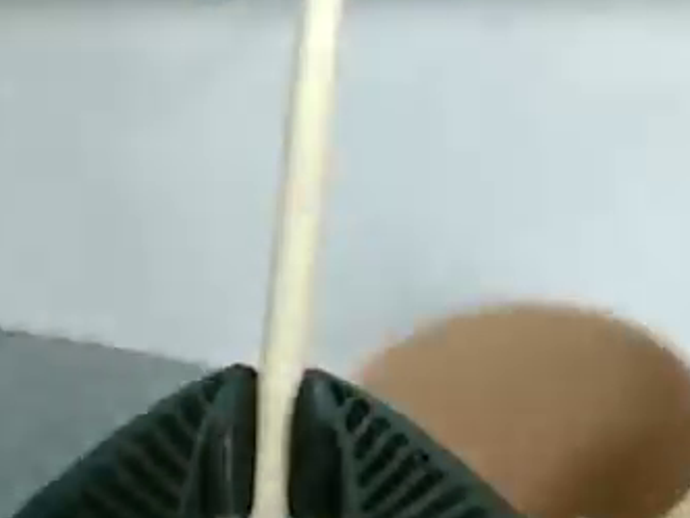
less depth (the spot at pixel [42, 331] vs the spot at pixel [688, 317]) - the spot at pixel [688, 317]
the spot at pixel [154, 356] z distance from camera - 54.0 centimetres
the spot at pixel [194, 267] or the spot at pixel [292, 198] farther away - the spot at pixel [194, 267]
proximity winner the spot at pixel [63, 371] vs the spot at pixel [213, 3] - the spot at pixel [213, 3]
the spot at pixel [63, 371] → the spot at pixel [292, 198] length - 44.3 centimetres
